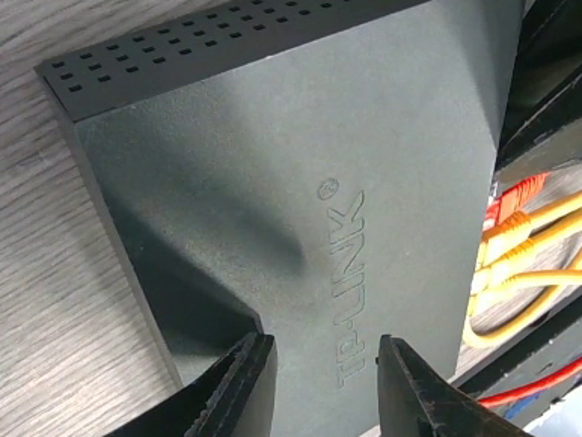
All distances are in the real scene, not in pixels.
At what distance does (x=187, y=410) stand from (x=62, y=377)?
0.261ft

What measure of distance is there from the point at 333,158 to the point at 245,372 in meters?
0.048

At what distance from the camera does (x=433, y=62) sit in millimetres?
127

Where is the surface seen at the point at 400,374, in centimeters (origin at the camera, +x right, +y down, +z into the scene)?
(2.0, 2.9, 10.7)

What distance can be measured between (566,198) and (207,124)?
0.179 metres

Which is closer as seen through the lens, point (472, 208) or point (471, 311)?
point (472, 208)

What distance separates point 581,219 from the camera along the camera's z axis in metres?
0.240

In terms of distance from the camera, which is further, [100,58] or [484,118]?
[484,118]

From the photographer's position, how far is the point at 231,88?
10.5 centimetres

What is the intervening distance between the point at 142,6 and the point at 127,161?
3.2 centimetres

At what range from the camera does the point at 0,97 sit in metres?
0.111

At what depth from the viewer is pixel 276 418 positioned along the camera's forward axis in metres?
0.175

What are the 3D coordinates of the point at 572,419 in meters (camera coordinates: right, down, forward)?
(0.248, 0.177, 0.491)

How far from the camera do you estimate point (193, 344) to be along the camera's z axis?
13.8cm

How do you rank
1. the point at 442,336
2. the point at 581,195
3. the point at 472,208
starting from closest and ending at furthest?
1. the point at 472,208
2. the point at 442,336
3. the point at 581,195

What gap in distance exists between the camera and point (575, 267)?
0.934 ft

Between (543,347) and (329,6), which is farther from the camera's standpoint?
(543,347)

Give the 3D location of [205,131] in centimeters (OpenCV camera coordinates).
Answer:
(-1.5, -1.5, 10.8)

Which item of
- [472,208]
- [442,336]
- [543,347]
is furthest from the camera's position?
[543,347]

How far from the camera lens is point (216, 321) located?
0.138m

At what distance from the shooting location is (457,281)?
186 millimetres

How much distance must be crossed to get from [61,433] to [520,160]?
0.151m

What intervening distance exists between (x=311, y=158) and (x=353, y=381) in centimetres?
9.2
